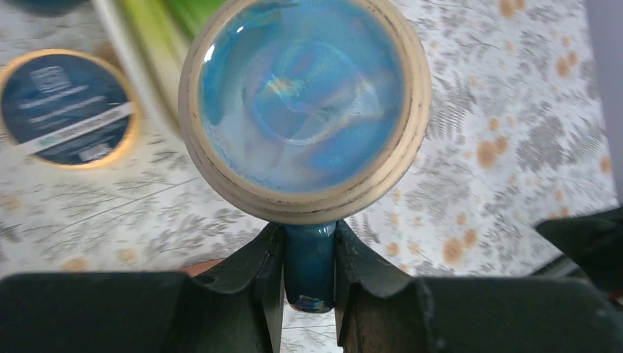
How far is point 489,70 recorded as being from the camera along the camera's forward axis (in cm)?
52.9

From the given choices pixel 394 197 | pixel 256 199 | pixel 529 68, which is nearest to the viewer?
pixel 256 199

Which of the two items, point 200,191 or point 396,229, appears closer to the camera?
point 200,191

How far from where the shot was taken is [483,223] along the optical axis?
52.0 centimetres

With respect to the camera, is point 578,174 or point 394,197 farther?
point 578,174

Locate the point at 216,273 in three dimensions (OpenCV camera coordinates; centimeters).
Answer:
(-2.4, 2.3, 7.7)

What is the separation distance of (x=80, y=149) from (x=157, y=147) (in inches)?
2.79

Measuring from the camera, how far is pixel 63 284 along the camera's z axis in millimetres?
33

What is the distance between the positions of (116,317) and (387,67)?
0.087m

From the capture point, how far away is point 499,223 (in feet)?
1.760

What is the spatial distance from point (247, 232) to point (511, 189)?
1.522ft

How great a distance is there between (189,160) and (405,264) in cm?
32.3

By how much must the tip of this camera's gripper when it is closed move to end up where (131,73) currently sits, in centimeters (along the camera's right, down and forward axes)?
(-14.2, -10.3, 9.9)

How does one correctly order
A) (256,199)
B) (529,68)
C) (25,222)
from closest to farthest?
(256,199), (25,222), (529,68)

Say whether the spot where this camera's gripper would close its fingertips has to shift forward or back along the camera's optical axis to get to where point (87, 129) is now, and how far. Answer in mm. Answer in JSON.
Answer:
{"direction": "forward", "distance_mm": 123}

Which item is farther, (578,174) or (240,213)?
(578,174)

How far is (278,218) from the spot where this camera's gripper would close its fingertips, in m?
0.054

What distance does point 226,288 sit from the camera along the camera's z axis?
6.4 cm

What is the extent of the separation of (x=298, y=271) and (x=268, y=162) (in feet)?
0.142

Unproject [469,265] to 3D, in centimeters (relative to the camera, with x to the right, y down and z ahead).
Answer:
(25.2, 13.8, 50.7)

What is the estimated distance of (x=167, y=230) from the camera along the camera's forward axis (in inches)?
13.08

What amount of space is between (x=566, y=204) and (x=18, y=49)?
0.848m

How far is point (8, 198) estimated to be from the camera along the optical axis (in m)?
0.281

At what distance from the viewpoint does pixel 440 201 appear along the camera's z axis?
1.587 feet

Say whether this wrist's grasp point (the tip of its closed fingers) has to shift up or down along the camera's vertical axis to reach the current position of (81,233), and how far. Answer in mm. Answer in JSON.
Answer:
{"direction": "down", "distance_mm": 33}

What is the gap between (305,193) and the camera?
0.093m

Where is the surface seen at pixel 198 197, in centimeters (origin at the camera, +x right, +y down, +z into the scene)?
(-12.5, 1.9, 34.5)
